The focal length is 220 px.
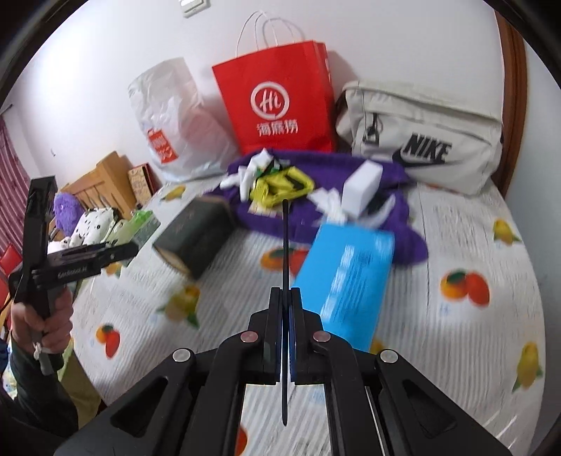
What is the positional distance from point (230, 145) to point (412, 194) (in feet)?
1.42

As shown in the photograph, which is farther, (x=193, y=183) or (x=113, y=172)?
(x=113, y=172)

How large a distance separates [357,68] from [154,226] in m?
0.52

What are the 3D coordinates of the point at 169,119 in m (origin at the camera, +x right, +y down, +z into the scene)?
(-0.259, -0.268, 0.380)

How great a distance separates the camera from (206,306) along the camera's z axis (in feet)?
0.89

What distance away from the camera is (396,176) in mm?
329

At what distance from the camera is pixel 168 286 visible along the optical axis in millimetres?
305

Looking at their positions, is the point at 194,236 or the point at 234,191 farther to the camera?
the point at 234,191

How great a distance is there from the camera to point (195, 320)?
0.839 feet

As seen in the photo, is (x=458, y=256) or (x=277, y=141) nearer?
(x=458, y=256)

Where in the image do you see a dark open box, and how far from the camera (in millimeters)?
(196, 235), 286 millimeters

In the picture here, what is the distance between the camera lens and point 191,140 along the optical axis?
0.43 meters

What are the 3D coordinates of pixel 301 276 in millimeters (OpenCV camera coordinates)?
(16, 37, 209)

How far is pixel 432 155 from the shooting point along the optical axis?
299mm

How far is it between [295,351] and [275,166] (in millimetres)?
394

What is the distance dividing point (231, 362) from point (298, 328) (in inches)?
1.27

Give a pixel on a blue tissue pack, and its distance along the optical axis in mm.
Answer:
(351, 277), 191 mm

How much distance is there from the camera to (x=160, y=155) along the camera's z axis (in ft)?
1.53

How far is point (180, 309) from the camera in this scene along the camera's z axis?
272 mm

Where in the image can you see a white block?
[361,182]

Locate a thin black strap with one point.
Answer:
[286,253]
